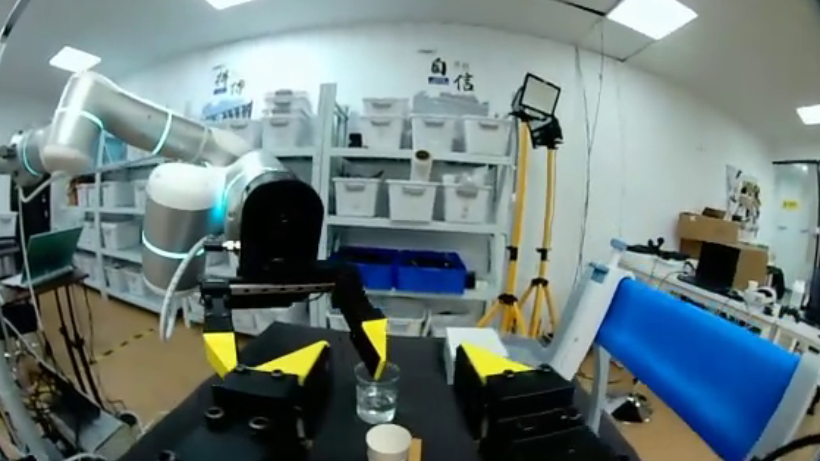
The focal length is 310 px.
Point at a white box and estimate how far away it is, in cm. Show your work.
Position in the image: (357, 193)
Edge pixels: (336, 197), (376, 197)
Size in pixels = 376 - 336 = 40 px
Real size ~ 24.4 cm
Distance = focal length * real size / size in pixels = 310 * 24.4 / 40 = 189.1 cm
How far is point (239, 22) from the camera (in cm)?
201.6
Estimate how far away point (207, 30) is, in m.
2.013
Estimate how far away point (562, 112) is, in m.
2.169
